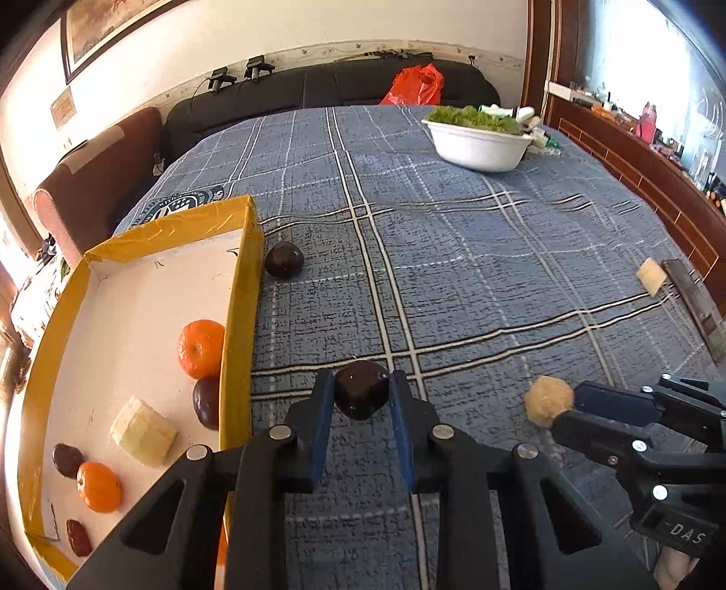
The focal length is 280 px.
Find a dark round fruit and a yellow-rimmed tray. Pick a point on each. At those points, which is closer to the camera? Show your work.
Dark round fruit: at (361, 381), depth ≈ 12.2 cm
Yellow-rimmed tray: at (185, 267), depth ≈ 22.0 cm
Depths: 12.2 < 22.0
Closer: dark round fruit
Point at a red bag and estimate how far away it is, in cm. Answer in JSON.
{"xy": [417, 85], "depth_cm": 77.4}
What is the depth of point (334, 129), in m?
0.436
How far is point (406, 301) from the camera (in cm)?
18.8
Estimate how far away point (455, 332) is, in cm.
17.1
